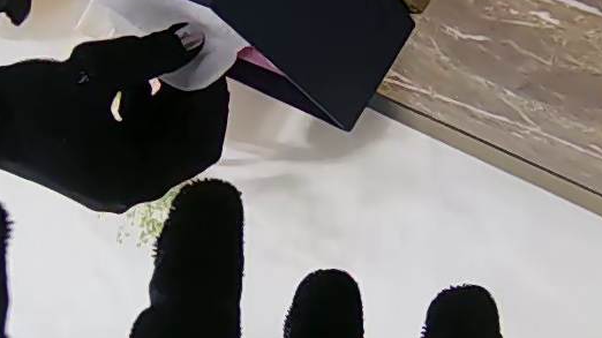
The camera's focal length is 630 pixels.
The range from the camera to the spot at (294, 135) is 28.2 inches.
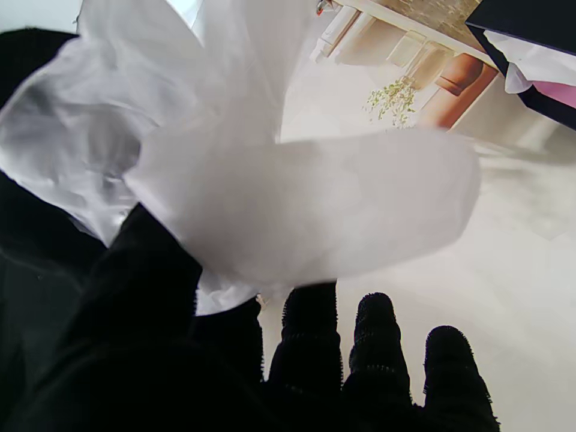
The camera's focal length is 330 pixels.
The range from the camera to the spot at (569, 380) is 17.3 inches.
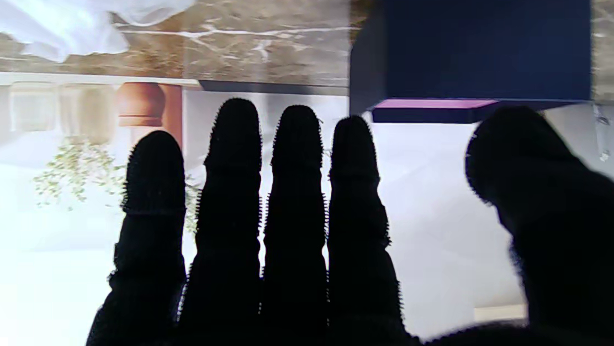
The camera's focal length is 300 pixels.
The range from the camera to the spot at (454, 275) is 25.1 inches.
